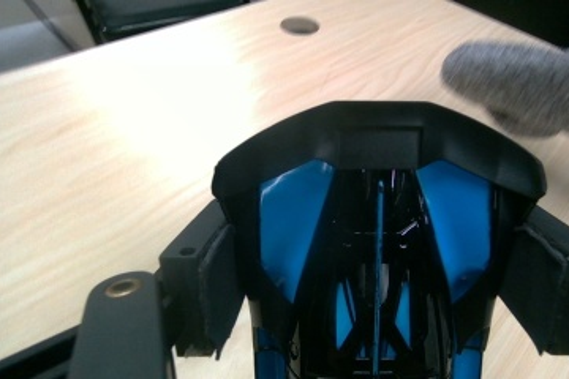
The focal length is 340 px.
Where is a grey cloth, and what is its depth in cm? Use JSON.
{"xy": [541, 87], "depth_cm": 21.8}
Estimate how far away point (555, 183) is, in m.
0.296
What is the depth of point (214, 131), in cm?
29.8
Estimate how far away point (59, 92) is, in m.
0.311
